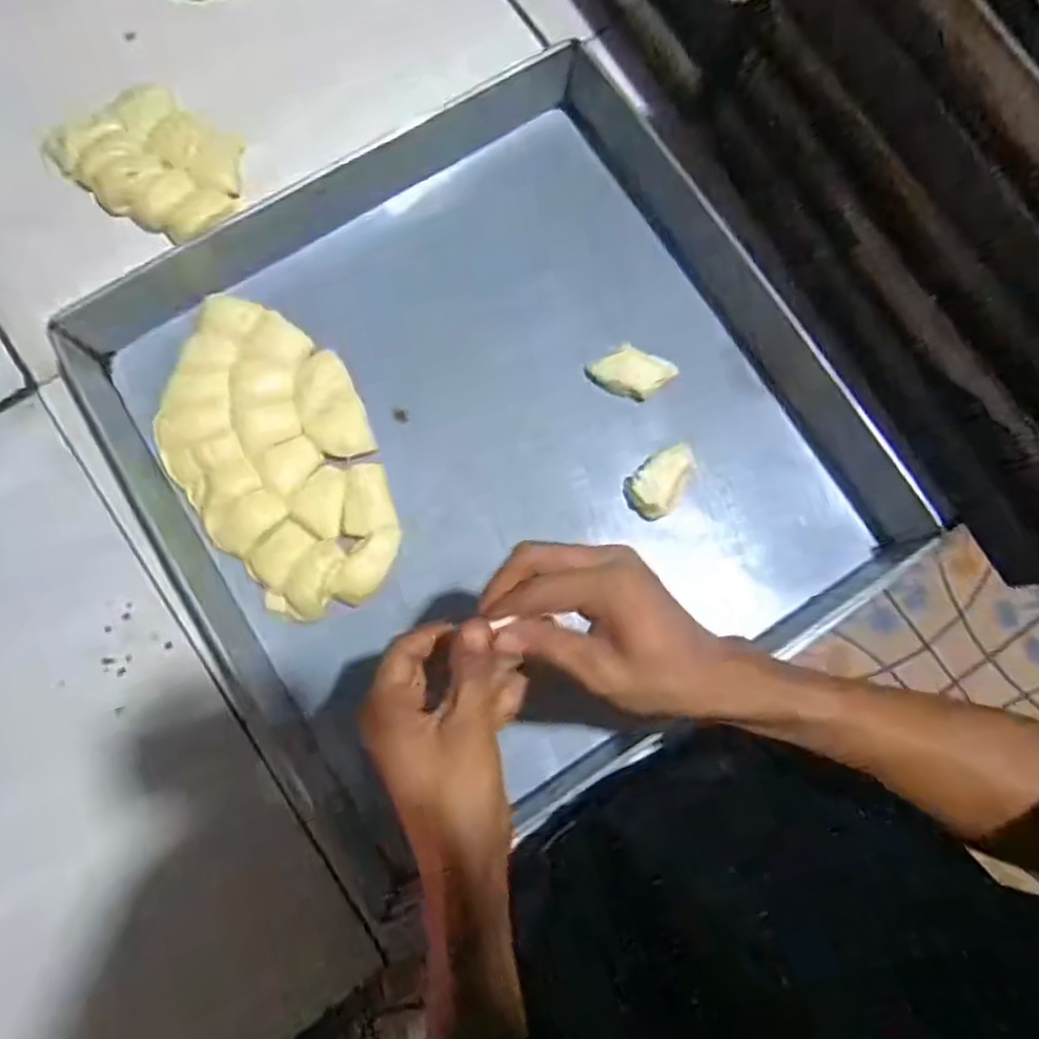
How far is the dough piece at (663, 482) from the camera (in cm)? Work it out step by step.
Edges: (691, 449), (631, 509)
Real size: about 6.4 cm
Size in the image = sqrt((691 - 631)^2 + (509 - 449)^2) = 85 px
Focal length: about 730 px
Depth = focal length * real size / size in the image = 730 * 6.4 / 85 = 55.0 cm
